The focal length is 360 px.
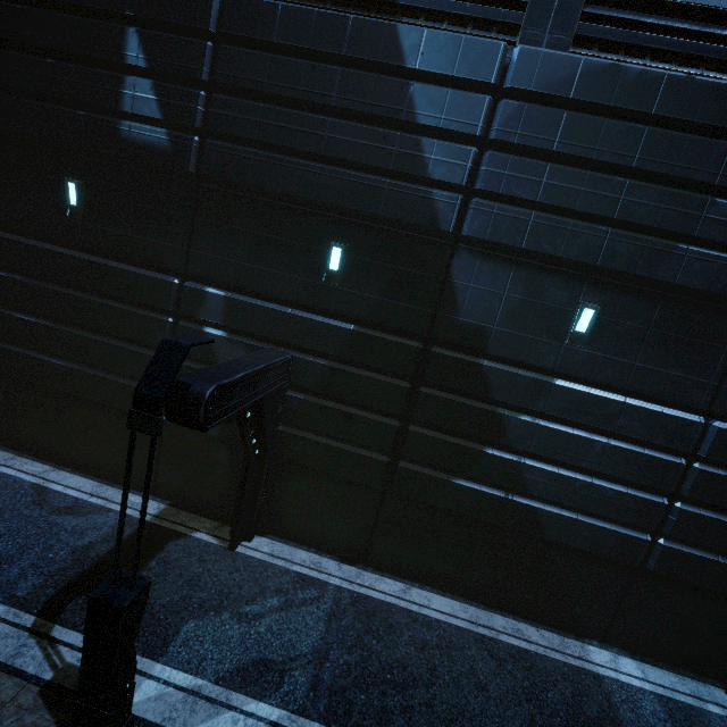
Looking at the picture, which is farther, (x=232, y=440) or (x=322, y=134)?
(x=232, y=440)

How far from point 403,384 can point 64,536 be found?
27.0ft

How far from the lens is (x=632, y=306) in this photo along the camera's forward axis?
7512mm

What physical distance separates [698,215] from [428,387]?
20.0 feet

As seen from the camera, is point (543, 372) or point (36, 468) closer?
point (543, 372)

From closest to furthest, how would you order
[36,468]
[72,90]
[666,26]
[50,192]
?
[666,26]
[72,90]
[50,192]
[36,468]

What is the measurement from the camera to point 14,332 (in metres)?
9.48

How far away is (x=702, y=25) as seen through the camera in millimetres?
6828

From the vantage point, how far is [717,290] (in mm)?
7062

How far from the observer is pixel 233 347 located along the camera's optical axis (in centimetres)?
868

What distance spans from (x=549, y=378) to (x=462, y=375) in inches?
71.5

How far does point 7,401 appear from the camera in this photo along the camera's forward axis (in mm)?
10125

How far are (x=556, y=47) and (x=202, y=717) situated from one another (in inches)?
523

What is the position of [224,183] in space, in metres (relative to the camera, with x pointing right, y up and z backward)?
(-3.13, 4.04, -8.16)

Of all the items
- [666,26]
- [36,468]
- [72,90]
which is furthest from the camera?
[36,468]

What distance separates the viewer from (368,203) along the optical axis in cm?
772

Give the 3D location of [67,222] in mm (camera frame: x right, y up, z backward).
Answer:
(-7327, 3502, -9000)

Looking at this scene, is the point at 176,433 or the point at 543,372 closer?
the point at 543,372

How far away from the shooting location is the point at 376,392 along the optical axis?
8.36 m

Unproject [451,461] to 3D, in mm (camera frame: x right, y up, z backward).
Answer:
(2026, -2262, -8367)

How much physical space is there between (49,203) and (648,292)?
1390cm

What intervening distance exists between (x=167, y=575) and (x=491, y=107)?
38.3ft

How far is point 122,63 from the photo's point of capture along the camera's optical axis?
800 centimetres
